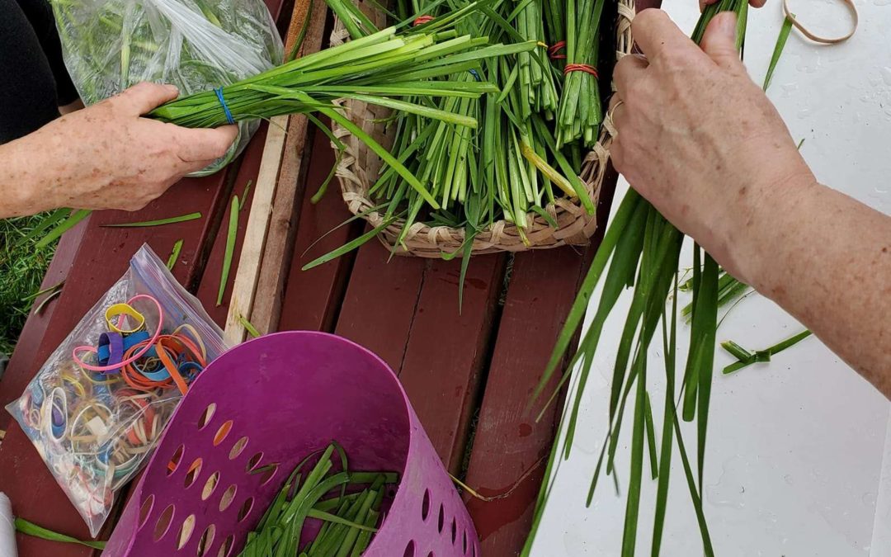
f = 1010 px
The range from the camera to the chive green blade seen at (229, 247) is 82.9 cm.
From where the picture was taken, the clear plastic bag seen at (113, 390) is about 80.6 cm away.
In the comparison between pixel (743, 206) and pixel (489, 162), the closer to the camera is pixel (743, 206).
